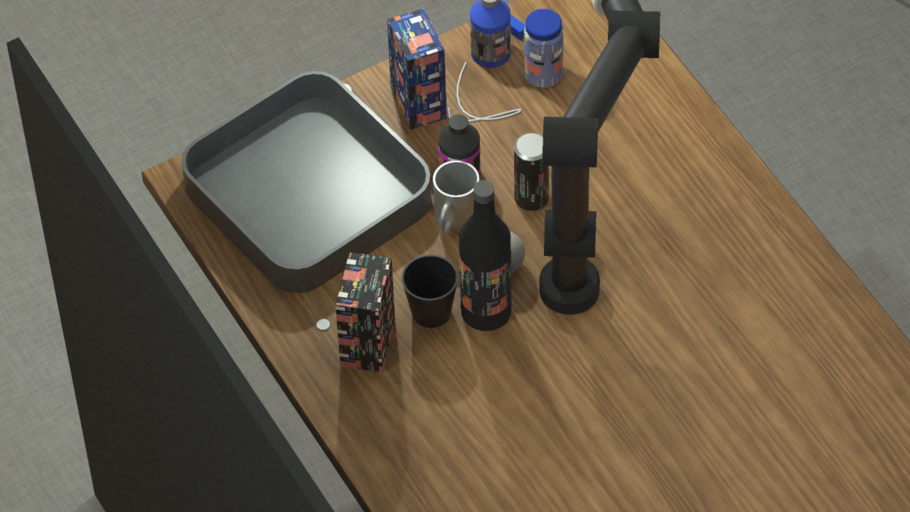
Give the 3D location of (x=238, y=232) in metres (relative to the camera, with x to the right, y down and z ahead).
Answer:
(-0.327, -0.036, 5.114)

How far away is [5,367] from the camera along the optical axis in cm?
602.0

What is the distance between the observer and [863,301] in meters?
5.076

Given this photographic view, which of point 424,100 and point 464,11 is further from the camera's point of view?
point 464,11

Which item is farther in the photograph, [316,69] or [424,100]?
[316,69]

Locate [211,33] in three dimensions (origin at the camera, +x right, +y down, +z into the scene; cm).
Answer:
(-46.6, -42.5, 647.0)

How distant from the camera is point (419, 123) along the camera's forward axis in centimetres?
528.1

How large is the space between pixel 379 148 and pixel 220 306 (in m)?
0.919

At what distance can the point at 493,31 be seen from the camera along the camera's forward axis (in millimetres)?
5287

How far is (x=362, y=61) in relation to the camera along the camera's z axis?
252.86 inches

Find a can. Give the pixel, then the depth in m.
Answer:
[530,173], 5.106 m

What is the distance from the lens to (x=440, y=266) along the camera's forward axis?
504.1cm

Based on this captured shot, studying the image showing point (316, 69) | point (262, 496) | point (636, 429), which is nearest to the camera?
point (262, 496)

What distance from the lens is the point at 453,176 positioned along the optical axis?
16.926 feet

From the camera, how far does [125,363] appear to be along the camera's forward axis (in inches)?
201.26

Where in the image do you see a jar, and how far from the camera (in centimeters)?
(543, 48), 524.7 centimeters

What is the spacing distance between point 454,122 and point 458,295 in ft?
0.865

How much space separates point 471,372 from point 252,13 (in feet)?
5.479

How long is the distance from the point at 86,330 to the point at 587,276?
2.644 ft
